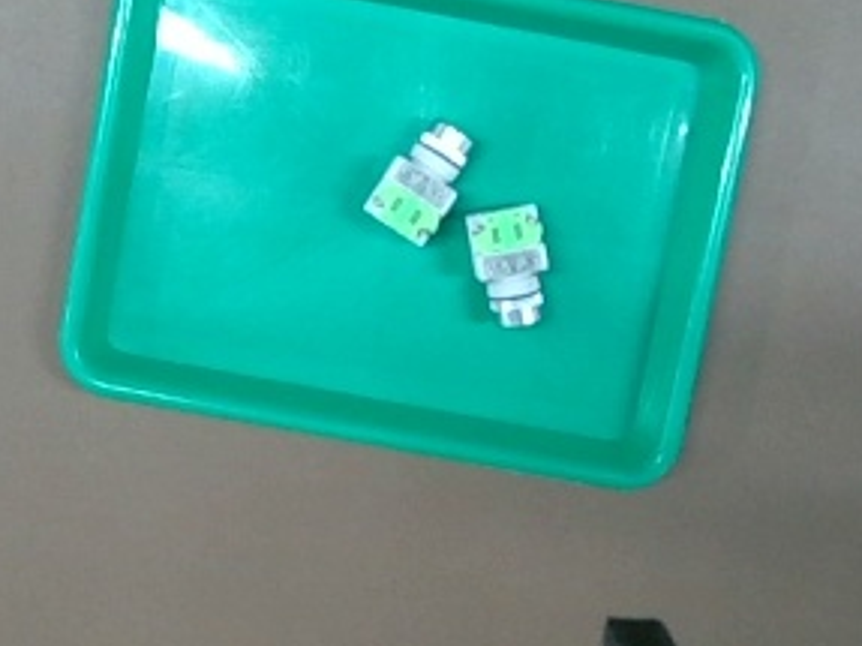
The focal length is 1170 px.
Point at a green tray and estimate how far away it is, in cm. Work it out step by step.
Pixel: (241, 292)
Edges: (95, 149), (715, 265)
Apparent size = sqrt((715 - 95)^2 + (265 - 149)^2) = 631 px
Actual size ≈ 33.5 cm
Distance from the camera = focal length * actual size / apparent size = 1170 * 33.5 / 631 = 62.1 cm
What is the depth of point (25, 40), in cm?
62.7
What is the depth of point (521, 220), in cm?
61.1
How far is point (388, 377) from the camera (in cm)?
64.6
